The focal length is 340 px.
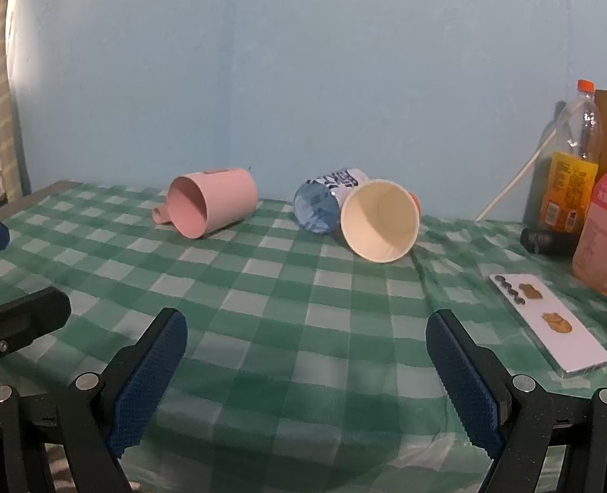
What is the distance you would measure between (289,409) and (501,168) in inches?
19.15

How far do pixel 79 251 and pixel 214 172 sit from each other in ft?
0.610

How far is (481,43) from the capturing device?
1.270ft

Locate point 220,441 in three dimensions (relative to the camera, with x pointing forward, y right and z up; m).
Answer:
(0.162, -0.047, -0.110)

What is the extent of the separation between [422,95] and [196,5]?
382 millimetres

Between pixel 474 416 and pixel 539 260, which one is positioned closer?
pixel 474 416

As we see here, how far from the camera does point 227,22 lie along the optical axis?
0.416 meters

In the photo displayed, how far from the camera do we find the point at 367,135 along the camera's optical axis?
472 millimetres

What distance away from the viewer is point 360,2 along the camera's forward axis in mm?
387

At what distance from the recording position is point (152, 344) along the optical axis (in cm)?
8.8

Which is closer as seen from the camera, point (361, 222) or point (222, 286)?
point (222, 286)

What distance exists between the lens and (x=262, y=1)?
1.309ft

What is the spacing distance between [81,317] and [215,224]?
0.185 metres

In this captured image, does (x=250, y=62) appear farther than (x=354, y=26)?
Yes

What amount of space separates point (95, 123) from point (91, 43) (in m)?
0.156

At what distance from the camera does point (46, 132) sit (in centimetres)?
51.6

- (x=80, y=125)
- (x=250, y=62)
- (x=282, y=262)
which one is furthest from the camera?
(x=80, y=125)

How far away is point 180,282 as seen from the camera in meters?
0.291

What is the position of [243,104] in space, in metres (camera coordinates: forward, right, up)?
(0.470, -0.091, 0.215)

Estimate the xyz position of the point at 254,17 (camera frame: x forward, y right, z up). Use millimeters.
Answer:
(411, -75, 338)

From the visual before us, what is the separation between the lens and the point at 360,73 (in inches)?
17.10

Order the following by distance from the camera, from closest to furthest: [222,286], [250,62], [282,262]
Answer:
[222,286], [282,262], [250,62]

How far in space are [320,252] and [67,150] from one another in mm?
548
